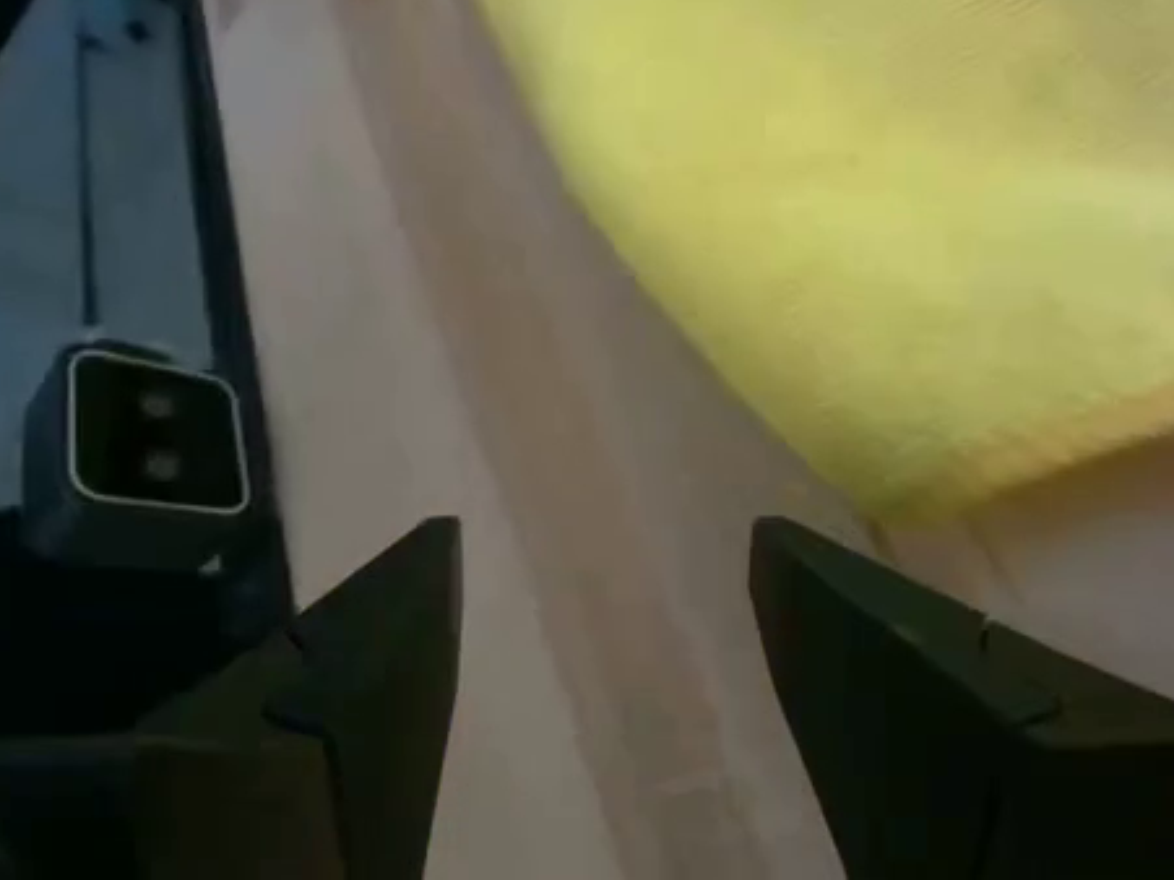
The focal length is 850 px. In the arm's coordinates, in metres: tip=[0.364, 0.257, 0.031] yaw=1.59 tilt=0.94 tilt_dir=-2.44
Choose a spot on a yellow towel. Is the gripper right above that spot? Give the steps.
Yellow towel: at (977, 173)
Going straight down, the gripper lands at: (769, 580)
Offset right in the image ≈ 0.040 m
Offset up in the image ≈ 0.058 m
Image right, in the arm's axes = (cos(yaw), sin(yaw)) = (cos(1.59), sin(1.59)) = (-0.019, 1.000)
Image up, in the arm's axes = (-sin(yaw), cos(yaw)) = (-1.000, -0.019)
Move = offset right × image right + offset up × image up = 0.040 × (-0.019, 1.000) + 0.058 × (-1.000, -0.019) = (-0.059, 0.039) m
Goal = tip + move = (0.364, 0.257) + (-0.059, 0.039) = (0.305, 0.296) m
Length of the move = √((-0.059)² + 0.039²) = 0.071 m
Lined up (within 0.02 m)? 0.071 ≥ 0.02, so no
